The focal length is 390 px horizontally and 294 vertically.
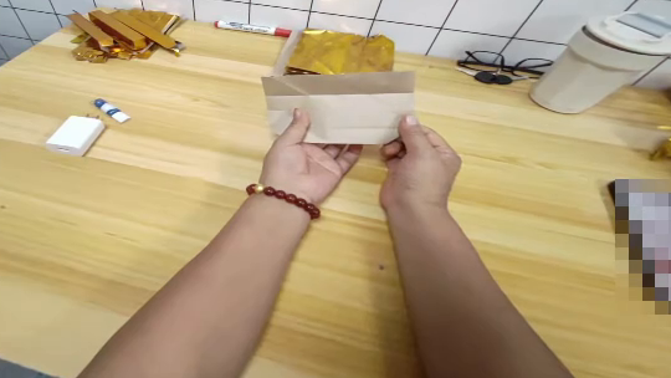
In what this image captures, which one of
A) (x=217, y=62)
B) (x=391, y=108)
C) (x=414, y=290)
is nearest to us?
(x=414, y=290)

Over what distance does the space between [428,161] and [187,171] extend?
23.5 centimetres

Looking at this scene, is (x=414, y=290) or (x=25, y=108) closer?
(x=414, y=290)

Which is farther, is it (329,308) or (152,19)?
(152,19)

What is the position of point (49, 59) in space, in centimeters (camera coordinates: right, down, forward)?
(-40.7, -23.4, 46.0)

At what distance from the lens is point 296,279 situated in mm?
369

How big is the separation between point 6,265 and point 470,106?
22.27 inches

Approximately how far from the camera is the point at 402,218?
0.382m

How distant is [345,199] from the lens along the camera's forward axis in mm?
423

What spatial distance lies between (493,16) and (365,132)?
1.114 ft

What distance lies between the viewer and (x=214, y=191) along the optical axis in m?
0.393

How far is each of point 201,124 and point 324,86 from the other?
167mm

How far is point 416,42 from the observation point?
609mm

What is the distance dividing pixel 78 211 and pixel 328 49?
437mm

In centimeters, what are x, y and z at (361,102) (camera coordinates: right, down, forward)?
(2.8, -11.6, 40.0)

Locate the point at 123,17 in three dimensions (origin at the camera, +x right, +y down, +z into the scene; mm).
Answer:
(-348, -370, 537)

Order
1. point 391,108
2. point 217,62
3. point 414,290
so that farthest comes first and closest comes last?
point 217,62 > point 391,108 > point 414,290

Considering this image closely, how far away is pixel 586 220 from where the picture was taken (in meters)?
0.484

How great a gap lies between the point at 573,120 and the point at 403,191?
1.158 ft

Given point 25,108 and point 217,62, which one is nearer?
point 25,108

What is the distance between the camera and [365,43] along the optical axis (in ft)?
1.946

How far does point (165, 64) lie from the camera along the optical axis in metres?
0.504

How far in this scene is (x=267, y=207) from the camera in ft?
1.135
